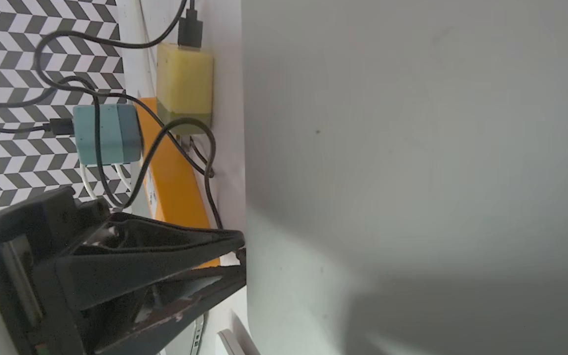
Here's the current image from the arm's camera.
(1) Depth reading at the point at column 445, row 82? Measure in centimeters. Use a full sentence.
Solution: The scene depth at the point at column 445, row 82 is 6.0cm.
(2) closest to cam between the point at column 325, row 338 and the point at column 202, row 193? Use a full sentence.
Solution: Between the point at column 202, row 193 and the point at column 325, row 338, the nearer to the camera turns out to be the point at column 325, row 338.
(3) How far is the point at column 320, row 63 from where the picture was taken? Measure in centimeters. Use a full sentence.
Solution: The z-distance from the camera to the point at column 320, row 63 is 8.3cm.
